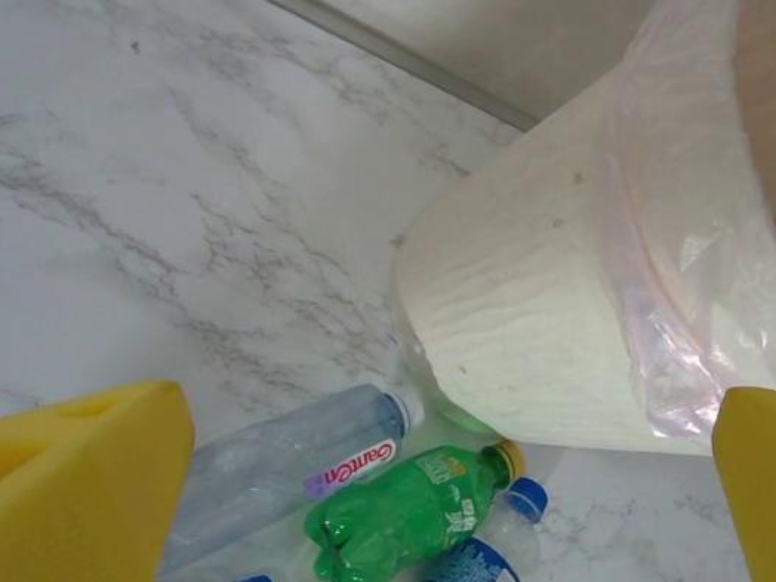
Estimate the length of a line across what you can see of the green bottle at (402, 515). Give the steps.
True size: about 16.2 cm
Edges: (314, 567), (517, 449)
Size in pixels = sqrt((517 - 314)^2 + (567 - 449)^2) = 235 px
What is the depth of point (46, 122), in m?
0.35
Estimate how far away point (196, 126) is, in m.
0.41
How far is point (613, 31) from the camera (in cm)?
51.8
